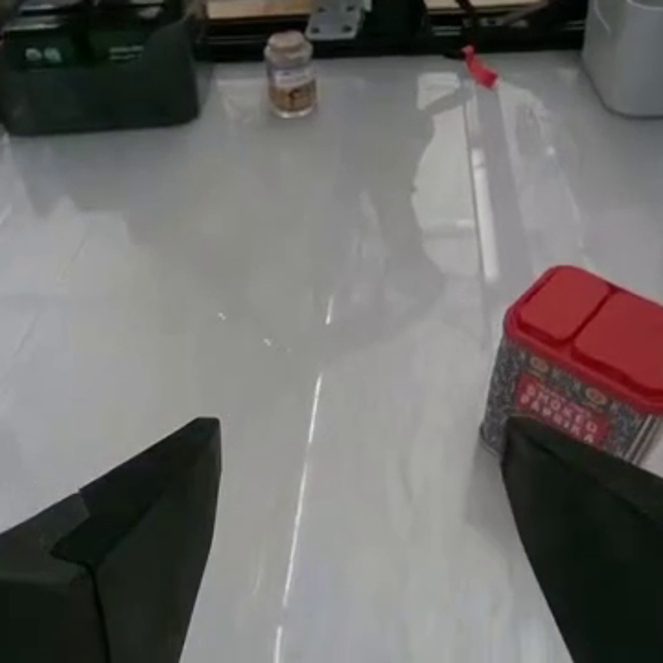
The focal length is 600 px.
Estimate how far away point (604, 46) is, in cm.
47.3
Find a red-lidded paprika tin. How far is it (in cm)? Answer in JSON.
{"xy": [604, 358], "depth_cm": 20.4}
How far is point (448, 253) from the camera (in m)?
0.379
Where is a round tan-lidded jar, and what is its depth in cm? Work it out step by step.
Pixel: (290, 48)
Endpoints: (267, 76), (313, 72)
Span in pixels = √((313 − 267)² + (76 − 72)²) = 46 px
Physical span ≈ 3.8 cm
Depth = focal length × physical span / span in pixels = 600 × 3.8 / 46 = 49.6 cm
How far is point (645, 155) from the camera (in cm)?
43.4
